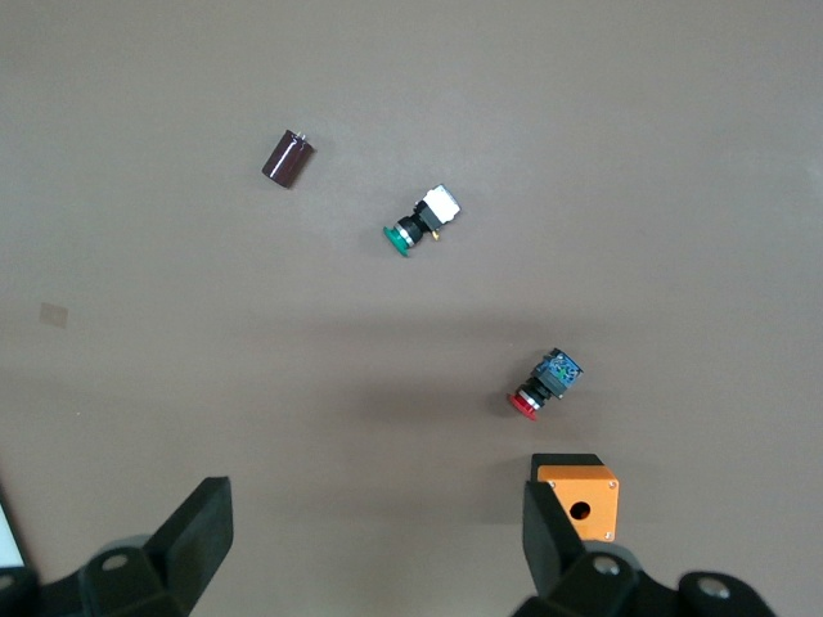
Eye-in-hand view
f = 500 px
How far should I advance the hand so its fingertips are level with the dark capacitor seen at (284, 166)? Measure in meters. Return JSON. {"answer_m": 0.362}
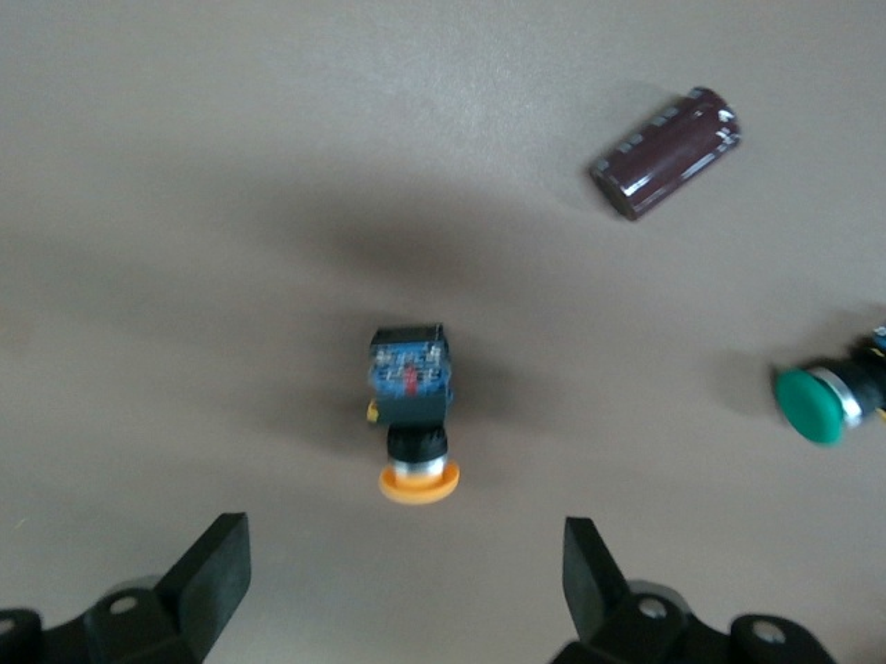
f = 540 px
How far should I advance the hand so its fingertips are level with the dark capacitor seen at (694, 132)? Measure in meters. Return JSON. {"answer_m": 0.060}
